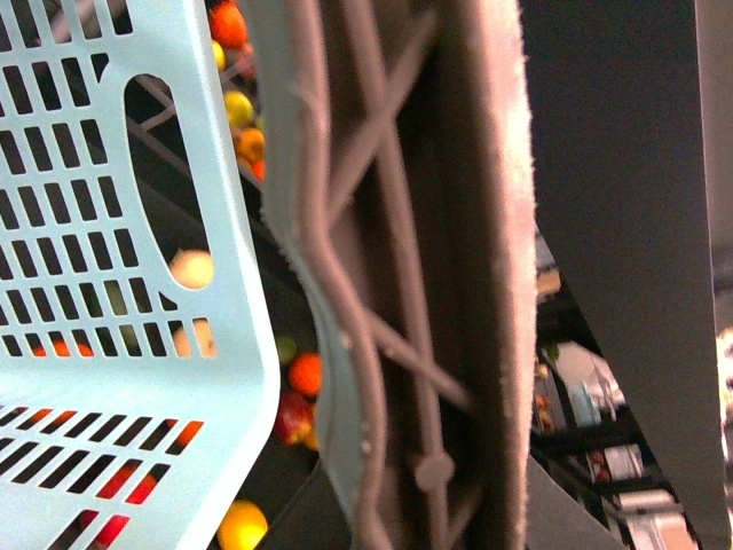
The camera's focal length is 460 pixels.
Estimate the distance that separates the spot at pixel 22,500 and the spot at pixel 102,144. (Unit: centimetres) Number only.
17.6

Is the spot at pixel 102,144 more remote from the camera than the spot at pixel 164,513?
yep

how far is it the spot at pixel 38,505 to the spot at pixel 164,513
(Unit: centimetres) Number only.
6.9

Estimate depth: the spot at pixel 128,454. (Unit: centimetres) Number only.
22.4

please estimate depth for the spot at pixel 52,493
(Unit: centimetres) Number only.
21.3

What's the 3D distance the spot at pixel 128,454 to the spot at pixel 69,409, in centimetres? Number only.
6.0

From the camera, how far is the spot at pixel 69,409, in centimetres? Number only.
25.5

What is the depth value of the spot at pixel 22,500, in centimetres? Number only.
21.1

